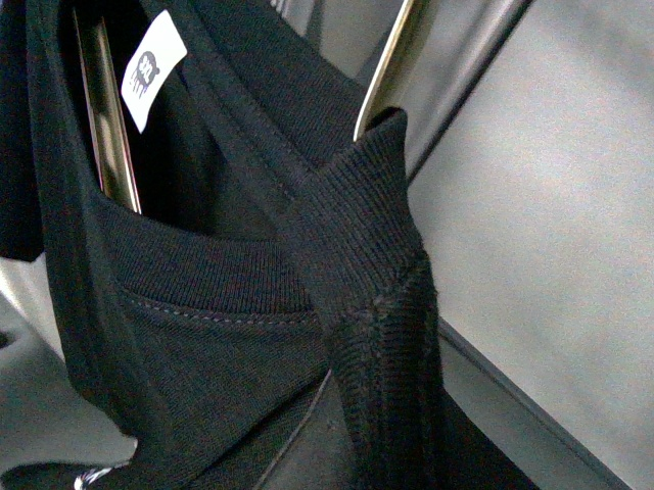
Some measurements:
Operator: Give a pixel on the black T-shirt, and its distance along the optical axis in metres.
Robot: (205, 348), 0.101 m
